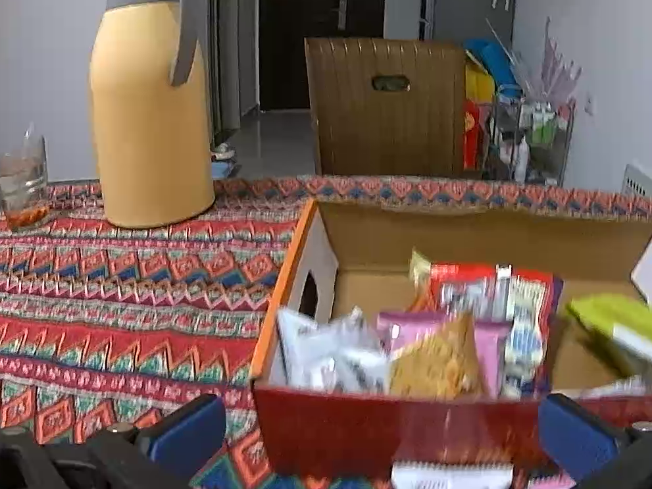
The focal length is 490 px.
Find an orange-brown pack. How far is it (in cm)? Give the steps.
Position in the image: (436, 363)
Edge pixels: (390, 369), (477, 352)
Span in pixels = √((477 - 390)² + (369 - 352)²) = 89 px
Real span ≈ 4.4 cm
Depth = focal length · real span / span in pixels = 490 · 4.4 / 89 = 24.2 cm
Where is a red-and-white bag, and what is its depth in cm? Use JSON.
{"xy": [489, 291], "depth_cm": 33.7}
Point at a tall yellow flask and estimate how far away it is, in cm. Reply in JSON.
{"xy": [150, 101], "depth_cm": 44.8}
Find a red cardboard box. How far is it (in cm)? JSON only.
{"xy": [456, 430], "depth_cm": 22.3}
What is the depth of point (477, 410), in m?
0.214
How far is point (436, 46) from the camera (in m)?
1.122
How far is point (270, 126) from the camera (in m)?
3.996
